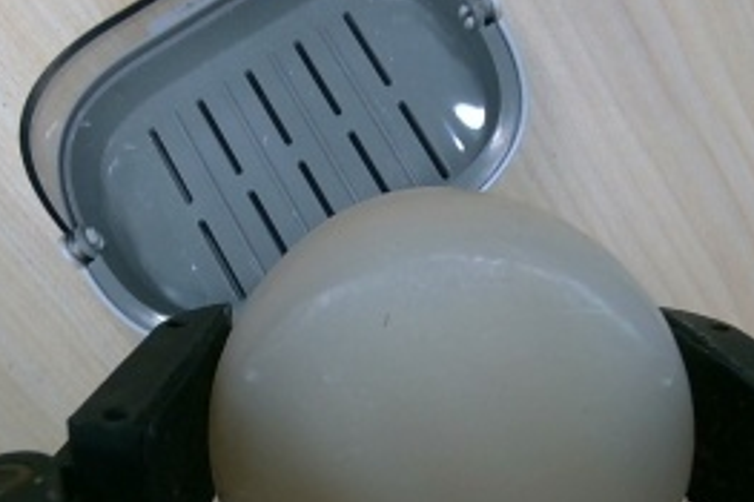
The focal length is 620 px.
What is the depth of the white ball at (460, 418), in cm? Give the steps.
Real span ≈ 6.3 cm
Endpoints: (213, 418), (689, 418)
Apparent span = 689 − 213 = 476 px
Depth = focal length × real span ÷ apparent span = 620 × 6.3 ÷ 476 = 8.2 cm
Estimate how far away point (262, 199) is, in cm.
19.2
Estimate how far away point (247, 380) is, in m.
0.08
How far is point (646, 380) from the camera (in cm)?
7.8
